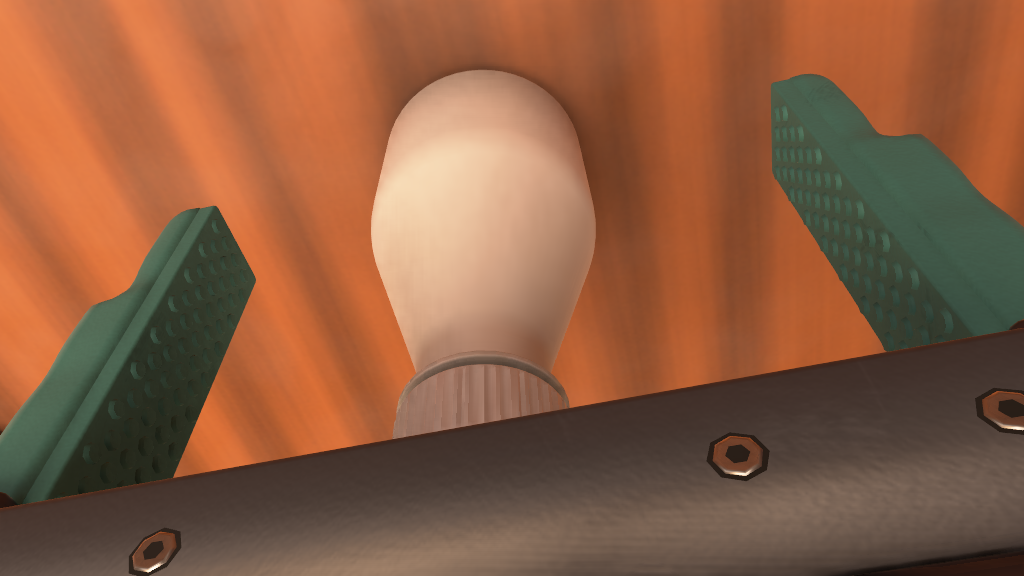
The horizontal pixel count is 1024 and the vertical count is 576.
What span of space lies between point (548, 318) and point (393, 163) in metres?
0.063

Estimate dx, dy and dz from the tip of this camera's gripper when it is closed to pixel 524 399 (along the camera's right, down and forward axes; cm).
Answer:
(0.6, 4.0, -2.3)

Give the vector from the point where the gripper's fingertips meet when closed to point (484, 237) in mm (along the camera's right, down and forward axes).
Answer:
(-2, 9, 9)

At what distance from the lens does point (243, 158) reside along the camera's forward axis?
23.3 cm

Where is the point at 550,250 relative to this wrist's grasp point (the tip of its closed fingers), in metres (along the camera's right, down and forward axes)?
(0.012, 0.012, 0.015)

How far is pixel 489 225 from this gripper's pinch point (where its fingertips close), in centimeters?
1.3

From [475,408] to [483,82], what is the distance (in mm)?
112

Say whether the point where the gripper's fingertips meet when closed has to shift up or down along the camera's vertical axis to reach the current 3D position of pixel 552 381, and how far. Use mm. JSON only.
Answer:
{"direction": "down", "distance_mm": 38}

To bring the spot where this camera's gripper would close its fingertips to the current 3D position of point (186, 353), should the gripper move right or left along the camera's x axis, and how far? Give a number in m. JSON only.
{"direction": "left", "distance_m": 0.053}

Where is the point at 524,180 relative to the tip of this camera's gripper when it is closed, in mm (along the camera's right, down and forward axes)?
(7, -5, 21)

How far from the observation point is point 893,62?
22.0 centimetres

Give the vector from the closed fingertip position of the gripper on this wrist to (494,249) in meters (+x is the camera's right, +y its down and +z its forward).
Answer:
(0.000, 0.012, 0.007)

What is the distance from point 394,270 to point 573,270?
0.041 meters

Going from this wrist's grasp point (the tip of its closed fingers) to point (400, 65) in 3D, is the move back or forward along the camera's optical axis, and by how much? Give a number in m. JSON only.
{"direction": "forward", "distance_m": 0.065}

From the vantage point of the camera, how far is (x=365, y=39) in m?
0.212

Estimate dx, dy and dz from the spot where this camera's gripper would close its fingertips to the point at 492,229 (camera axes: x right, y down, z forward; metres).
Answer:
(0.000, 0.008, 0.010)

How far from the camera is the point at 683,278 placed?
0.872 feet

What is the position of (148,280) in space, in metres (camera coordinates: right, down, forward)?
(-0.064, -0.001, 0.131)

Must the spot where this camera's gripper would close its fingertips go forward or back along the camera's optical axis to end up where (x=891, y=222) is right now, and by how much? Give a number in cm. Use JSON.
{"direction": "back", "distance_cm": 5.3}

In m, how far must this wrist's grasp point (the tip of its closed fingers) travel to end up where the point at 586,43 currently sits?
0.084
